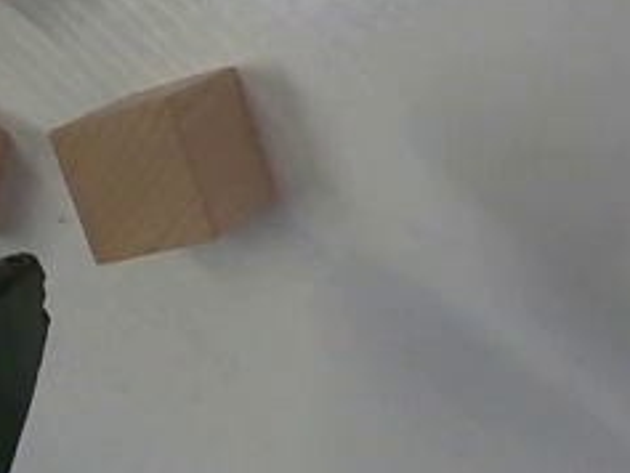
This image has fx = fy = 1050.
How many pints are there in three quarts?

Six pints

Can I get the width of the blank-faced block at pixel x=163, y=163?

4.0 cm

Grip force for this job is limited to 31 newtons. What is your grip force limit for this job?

31 newtons

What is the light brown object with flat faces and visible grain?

A wooden block

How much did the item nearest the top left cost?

I can't tell that from the photo

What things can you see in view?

A wooden block, part of another wooden object, a pale surface, and a dark gripper finger

